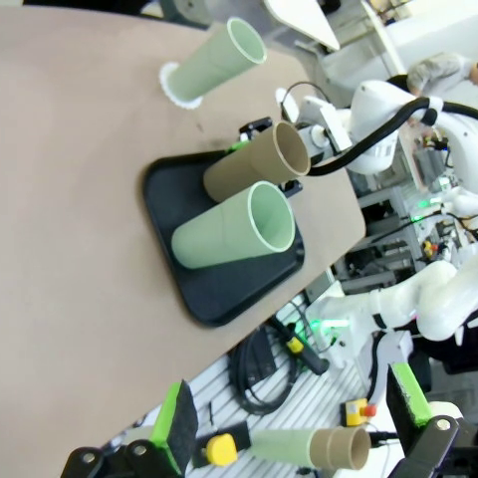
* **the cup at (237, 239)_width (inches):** 2.8
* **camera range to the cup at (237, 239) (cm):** 41.4
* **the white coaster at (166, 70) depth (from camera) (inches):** 22.3
